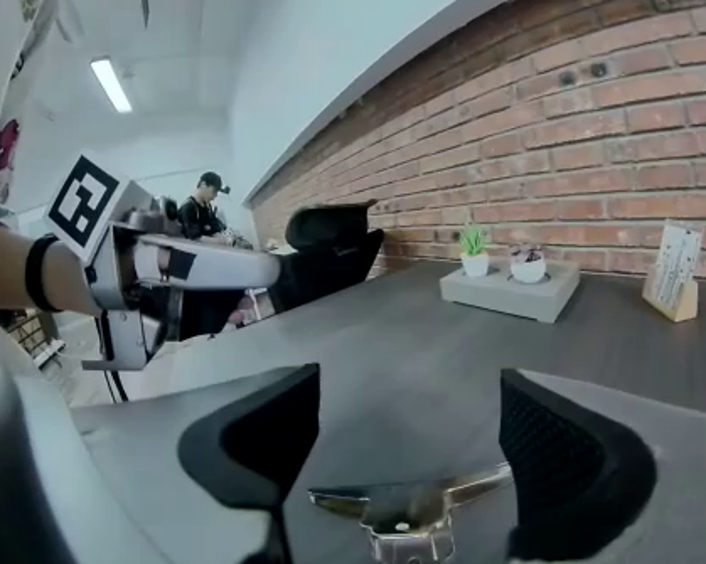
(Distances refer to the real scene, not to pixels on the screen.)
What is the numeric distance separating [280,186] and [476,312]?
2.204 meters

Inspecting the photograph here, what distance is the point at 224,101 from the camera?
333.0 centimetres

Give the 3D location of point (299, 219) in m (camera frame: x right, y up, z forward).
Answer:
(-0.164, 0.182, 0.752)

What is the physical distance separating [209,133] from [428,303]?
4553 millimetres

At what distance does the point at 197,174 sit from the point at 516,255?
457.0 centimetres

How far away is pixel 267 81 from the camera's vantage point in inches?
58.16

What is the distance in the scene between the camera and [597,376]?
20.6 cm

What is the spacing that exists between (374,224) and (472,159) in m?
0.569

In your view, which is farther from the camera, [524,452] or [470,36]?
[470,36]

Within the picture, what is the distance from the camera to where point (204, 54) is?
224.4 centimetres

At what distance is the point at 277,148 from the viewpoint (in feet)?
5.260

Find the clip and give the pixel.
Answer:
(403, 519)

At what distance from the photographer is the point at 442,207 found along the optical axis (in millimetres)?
747

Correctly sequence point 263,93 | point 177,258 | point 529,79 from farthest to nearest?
point 263,93 → point 529,79 → point 177,258

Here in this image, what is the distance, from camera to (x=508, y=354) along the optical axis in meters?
0.308

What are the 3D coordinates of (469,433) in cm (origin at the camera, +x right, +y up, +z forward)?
(10.8, -15.5, 22.2)

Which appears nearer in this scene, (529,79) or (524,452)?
(524,452)

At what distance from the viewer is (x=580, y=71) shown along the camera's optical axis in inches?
10.91
